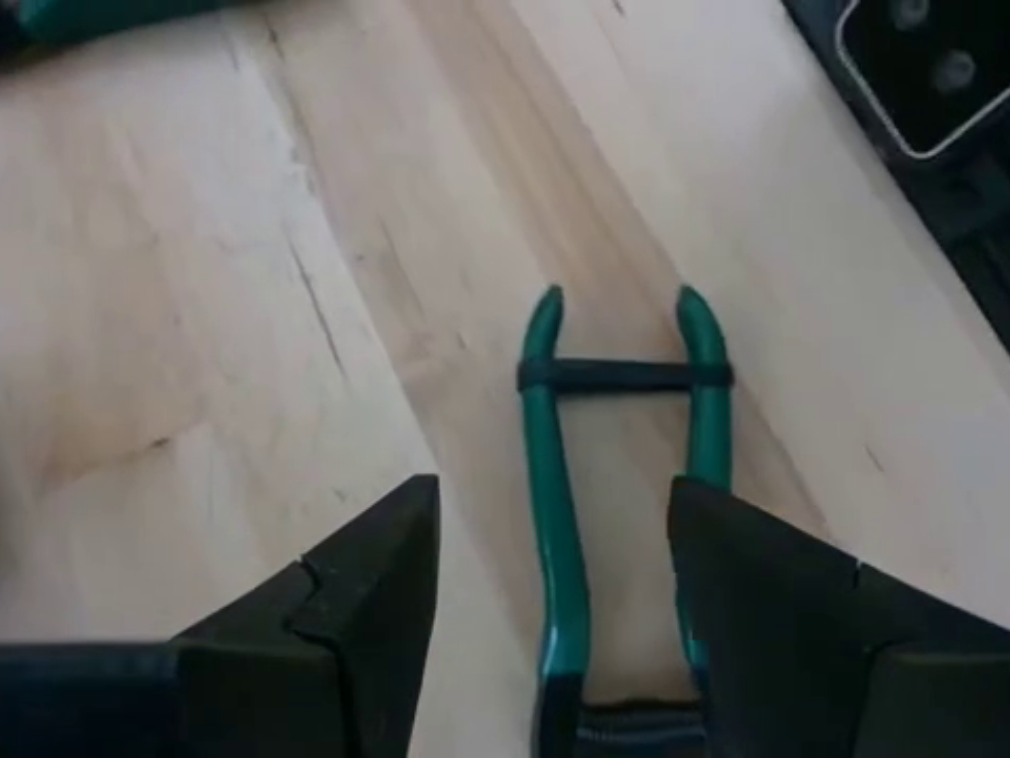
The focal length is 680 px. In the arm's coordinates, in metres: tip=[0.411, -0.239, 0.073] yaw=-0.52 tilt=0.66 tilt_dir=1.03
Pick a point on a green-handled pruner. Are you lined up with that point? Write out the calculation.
Green-handled pruner: pixel (638, 727)
Where the gripper would land, going straight down: (538, 532)
Error right in the picture ≈ 0.021 m
Error up in the picture ≈ -0.041 m
Picture right, in the arm's axes = (cos(yaw), sin(yaw)) = (cos(-0.52), sin(-0.52)) = (0.868, -0.497)
Picture up, in the arm's axes = (-sin(yaw), cos(yaw)) = (0.497, 0.868)
Move = error right × picture right + error up × picture up = 0.021 × (0.868, -0.497) + (-0.041) × (0.497, 0.868) = (-0.002, -0.046) m
Goal = tip + move = (0.411, -0.239) + (-0.002, -0.046) = (0.409, -0.285) m
Length of the move = √((-0.002)² + (-0.046)²) = 0.046 m
Lined up (within 0.02 m)? 0.046 ≥ 0.02, so no
